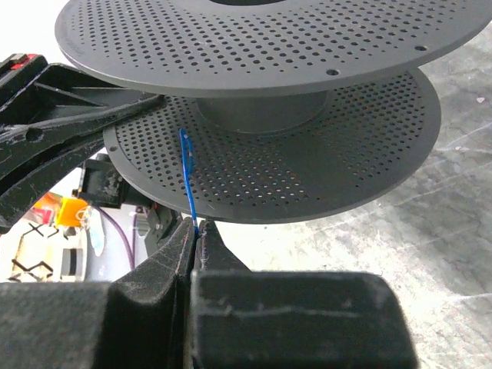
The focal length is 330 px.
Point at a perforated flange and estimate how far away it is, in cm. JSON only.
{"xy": [297, 174], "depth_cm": 15.5}
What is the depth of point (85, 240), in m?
0.98
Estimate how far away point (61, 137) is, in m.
0.19
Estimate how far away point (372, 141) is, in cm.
15.9
